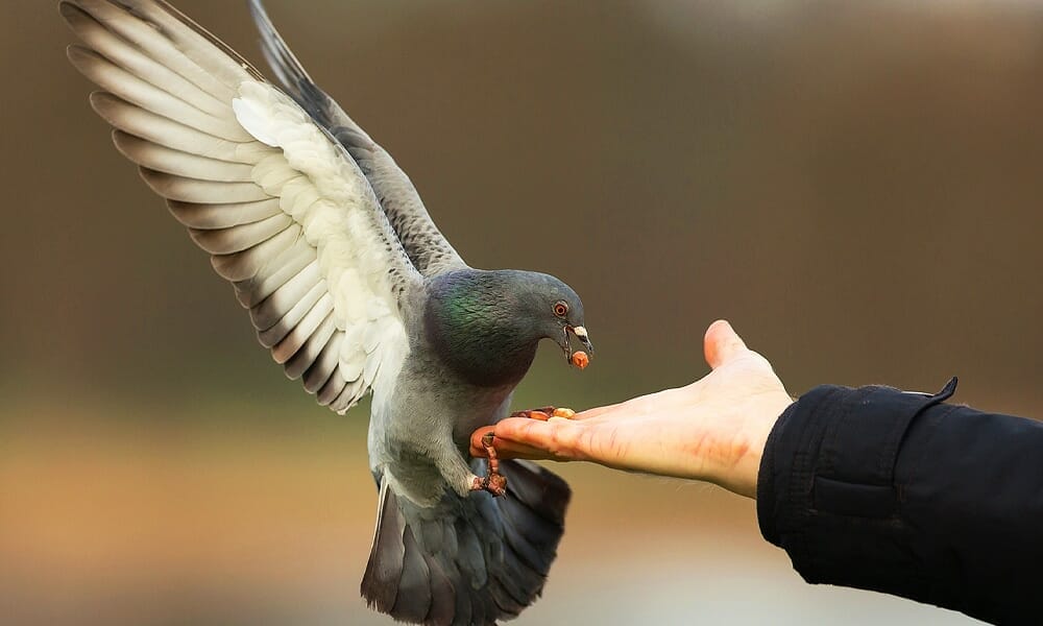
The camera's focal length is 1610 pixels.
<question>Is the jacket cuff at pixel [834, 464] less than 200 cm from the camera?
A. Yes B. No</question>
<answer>A.</answer>
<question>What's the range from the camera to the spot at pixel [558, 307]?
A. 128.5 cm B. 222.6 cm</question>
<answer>A.</answer>
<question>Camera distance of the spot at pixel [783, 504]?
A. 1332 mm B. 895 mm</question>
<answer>B.</answer>
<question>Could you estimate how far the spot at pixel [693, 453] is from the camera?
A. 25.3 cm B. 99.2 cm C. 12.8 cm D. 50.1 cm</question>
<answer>B.</answer>
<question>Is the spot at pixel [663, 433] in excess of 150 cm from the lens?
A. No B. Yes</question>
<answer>A.</answer>
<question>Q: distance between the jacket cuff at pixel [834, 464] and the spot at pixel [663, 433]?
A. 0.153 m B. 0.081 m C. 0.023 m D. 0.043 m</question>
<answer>A.</answer>
